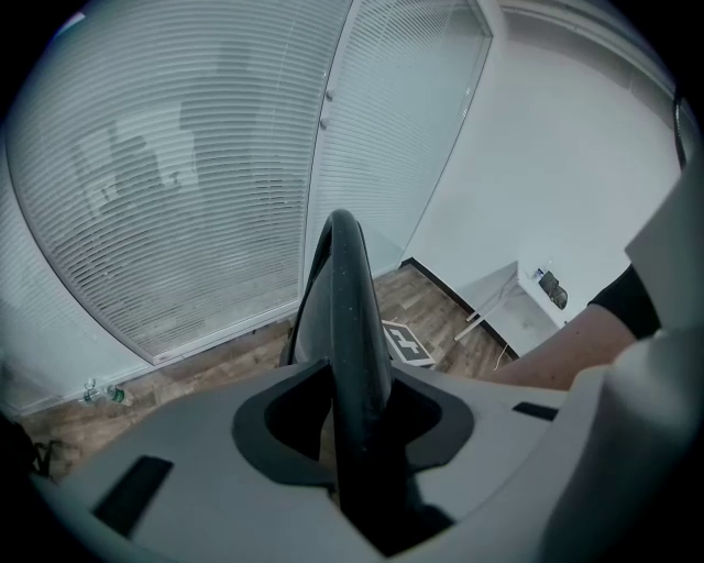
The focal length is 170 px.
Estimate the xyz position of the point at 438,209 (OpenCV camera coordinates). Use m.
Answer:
(0.867, -0.736, 1.513)

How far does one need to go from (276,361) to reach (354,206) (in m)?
1.020

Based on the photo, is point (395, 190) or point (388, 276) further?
point (388, 276)

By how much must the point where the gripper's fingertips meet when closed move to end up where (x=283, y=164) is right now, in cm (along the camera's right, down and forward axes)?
(-27.3, -49.6, 41.3)

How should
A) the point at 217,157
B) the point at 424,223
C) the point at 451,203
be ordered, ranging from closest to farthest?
the point at 217,157
the point at 451,203
the point at 424,223

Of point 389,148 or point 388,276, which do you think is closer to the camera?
point 389,148

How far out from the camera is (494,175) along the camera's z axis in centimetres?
103.2

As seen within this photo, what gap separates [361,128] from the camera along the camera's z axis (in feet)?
1.884

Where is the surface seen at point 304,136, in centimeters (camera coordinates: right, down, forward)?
(-18.3, -53.9, 48.9)

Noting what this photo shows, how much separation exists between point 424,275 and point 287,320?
1663mm

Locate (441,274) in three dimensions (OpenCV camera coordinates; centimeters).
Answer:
(103.0, -8.1, 180.6)

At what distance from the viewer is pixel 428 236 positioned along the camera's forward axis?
5.667 feet

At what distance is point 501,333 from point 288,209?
2.296m

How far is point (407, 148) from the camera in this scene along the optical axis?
802mm

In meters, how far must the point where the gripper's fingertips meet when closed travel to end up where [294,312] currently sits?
1.139

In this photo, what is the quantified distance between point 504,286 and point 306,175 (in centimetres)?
187.5

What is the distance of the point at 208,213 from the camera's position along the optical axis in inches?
18.22

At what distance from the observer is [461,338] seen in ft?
4.742

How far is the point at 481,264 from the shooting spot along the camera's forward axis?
142.9 centimetres

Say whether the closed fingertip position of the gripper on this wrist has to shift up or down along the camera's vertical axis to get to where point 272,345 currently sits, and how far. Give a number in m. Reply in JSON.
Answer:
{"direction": "down", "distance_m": 0.353}

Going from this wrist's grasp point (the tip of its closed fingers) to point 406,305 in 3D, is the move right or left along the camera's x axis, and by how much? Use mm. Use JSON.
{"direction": "right", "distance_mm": 503}

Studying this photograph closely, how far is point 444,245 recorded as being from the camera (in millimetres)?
1632

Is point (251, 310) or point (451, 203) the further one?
point (451, 203)

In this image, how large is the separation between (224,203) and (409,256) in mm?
1857

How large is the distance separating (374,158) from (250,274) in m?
0.862

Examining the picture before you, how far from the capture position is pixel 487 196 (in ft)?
3.759

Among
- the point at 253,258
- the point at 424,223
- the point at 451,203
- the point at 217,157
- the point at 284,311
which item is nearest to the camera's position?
the point at 217,157
